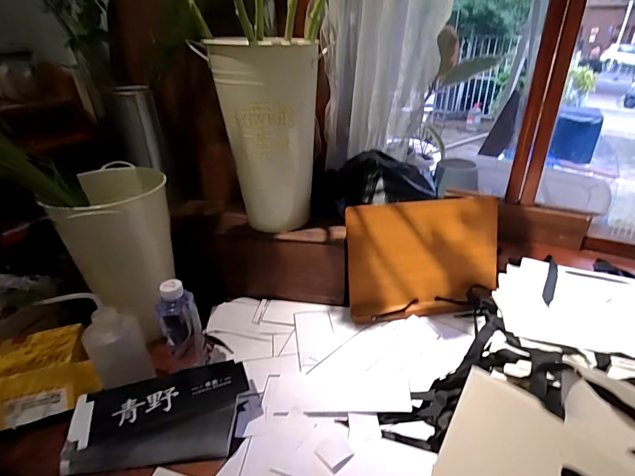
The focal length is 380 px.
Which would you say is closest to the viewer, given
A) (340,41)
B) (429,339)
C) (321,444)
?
(321,444)

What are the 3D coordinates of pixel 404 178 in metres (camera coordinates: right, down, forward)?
(0.195, -0.133, 0.815)

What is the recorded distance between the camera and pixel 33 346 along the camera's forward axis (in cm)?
64.2

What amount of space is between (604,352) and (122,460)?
0.668 meters

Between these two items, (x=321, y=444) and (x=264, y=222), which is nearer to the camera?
(x=321, y=444)

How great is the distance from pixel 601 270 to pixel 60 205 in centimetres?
96.4

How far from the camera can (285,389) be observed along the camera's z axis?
0.619 metres

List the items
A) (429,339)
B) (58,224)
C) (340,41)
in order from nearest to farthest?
1. (58,224)
2. (429,339)
3. (340,41)

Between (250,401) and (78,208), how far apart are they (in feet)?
1.270

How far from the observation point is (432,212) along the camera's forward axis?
74.2 cm

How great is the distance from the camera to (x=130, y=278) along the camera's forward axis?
67.5 cm

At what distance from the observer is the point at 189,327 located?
2.042ft

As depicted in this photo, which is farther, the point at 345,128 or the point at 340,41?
the point at 345,128

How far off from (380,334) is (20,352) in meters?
0.579

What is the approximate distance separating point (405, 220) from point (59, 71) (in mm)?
921

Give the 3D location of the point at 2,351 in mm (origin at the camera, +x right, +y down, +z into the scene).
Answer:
(-479, 174, 633)

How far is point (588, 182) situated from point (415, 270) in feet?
1.812

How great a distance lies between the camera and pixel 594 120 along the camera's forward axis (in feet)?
6.365

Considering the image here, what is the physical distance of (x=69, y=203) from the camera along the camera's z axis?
1.925 feet

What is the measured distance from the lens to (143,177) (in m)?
0.751

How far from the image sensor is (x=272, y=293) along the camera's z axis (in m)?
0.818

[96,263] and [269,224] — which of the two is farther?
[269,224]

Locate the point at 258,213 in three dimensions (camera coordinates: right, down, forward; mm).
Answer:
(-111, -47, 744)
